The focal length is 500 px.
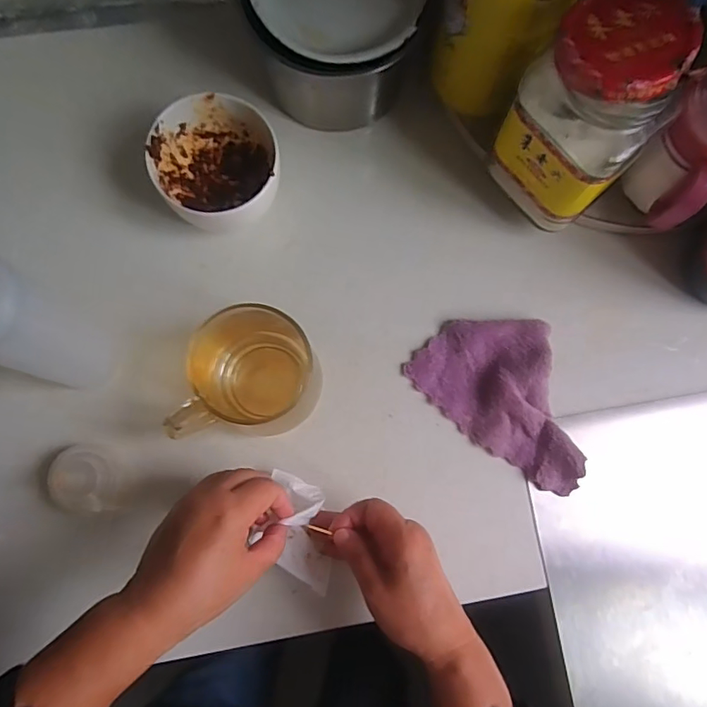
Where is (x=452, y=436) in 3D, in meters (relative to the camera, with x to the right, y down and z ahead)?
(0.088, 0.075, 0.427)

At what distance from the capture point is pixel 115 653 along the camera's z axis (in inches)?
10.26

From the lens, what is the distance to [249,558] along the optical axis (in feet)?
1.045

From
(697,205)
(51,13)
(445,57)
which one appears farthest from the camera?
(51,13)

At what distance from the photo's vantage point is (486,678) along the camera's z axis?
0.298 m

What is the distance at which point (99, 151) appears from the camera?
0.491 m

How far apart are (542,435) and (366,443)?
0.151m

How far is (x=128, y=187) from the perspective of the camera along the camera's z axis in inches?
18.81

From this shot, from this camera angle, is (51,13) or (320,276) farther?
(51,13)

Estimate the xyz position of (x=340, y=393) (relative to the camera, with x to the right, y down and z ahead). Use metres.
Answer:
(-0.011, 0.038, 0.429)

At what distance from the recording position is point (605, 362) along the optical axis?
1.490 feet

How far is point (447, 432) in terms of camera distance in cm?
42.7

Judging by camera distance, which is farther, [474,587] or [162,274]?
[162,274]

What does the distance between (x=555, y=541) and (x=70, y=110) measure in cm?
58.0

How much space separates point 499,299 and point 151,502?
356 millimetres

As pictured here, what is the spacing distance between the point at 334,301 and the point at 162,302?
0.153 metres

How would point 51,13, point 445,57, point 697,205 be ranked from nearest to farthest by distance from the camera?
point 697,205, point 445,57, point 51,13

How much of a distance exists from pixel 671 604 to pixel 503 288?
1.033 ft

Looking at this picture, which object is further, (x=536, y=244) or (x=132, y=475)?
(x=536, y=244)

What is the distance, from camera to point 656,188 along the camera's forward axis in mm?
428

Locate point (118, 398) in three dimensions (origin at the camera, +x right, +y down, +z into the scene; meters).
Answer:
(-0.198, 0.041, 0.428)

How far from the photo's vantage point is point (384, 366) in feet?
1.450

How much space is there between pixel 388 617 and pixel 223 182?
387mm
